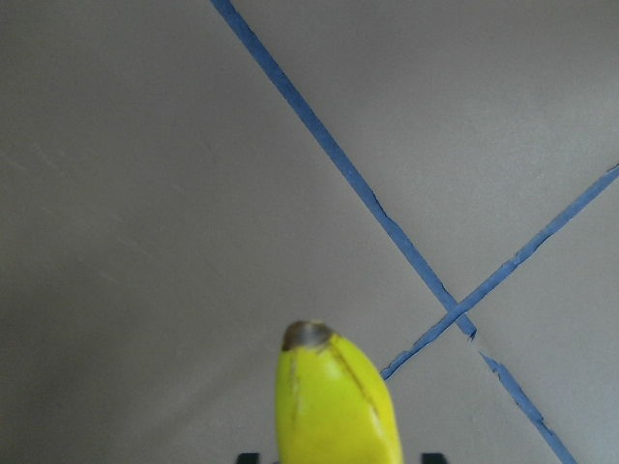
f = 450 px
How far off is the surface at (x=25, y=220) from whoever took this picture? 11.1 in
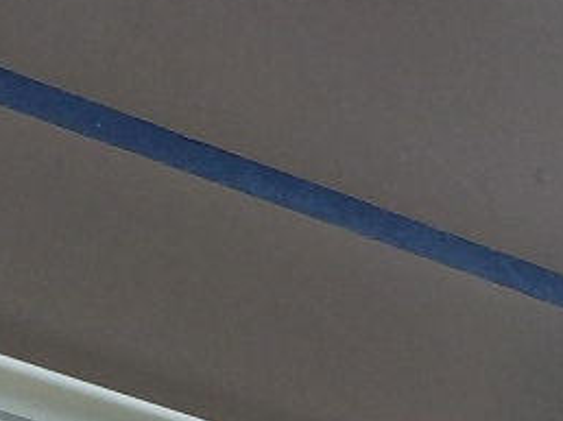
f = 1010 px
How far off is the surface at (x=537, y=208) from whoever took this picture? 12.2 in
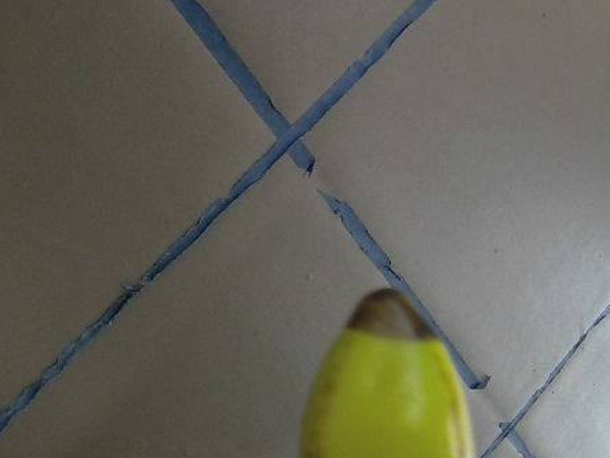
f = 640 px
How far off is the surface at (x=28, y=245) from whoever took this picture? 11.2 in
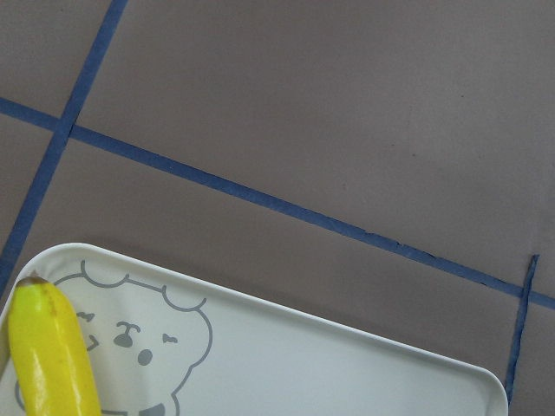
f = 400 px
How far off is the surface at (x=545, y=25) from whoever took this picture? 15.8 in
